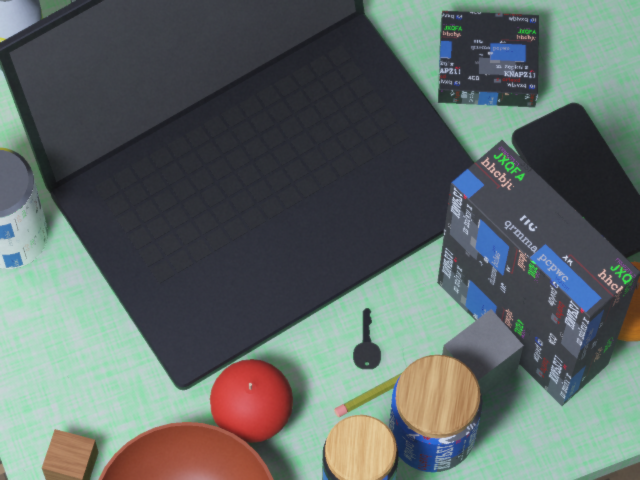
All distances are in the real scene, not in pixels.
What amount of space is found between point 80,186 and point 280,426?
11.67 inches

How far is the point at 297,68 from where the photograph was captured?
2124 millimetres

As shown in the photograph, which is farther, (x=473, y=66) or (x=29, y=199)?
(x=473, y=66)

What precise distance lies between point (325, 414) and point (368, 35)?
36.5 centimetres

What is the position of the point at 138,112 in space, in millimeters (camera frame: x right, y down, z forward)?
(-161, -113, 2064)

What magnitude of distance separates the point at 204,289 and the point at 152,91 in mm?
181

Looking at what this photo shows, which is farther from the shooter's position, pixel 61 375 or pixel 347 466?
pixel 61 375

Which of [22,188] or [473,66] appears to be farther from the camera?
[473,66]

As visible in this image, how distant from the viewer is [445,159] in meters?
2.089

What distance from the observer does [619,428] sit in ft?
6.577

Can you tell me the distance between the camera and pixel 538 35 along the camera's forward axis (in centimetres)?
212.1

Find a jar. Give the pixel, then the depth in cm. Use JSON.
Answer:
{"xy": [435, 413], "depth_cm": 190.0}

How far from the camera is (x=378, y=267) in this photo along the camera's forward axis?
2.049m

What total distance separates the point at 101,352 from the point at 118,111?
0.698 ft

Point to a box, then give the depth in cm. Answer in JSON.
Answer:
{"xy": [535, 270], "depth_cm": 183.7}

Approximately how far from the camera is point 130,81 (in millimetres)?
2027

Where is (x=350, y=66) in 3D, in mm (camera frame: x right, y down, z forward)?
(28, -159, 2124)

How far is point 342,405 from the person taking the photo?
2.003 m

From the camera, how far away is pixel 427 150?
2.093 m
